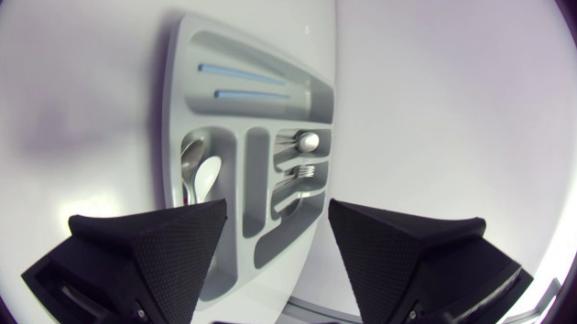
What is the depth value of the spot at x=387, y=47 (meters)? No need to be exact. Roughly 0.55 meters.
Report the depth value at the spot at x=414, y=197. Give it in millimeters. Roughly 585 millimeters.
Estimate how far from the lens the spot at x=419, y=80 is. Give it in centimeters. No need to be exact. Roughly 53 centimeters.
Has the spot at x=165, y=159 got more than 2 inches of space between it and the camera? Yes.
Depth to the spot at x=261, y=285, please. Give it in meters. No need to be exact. Roughly 0.37 meters.
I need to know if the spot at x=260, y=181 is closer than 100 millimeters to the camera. No.
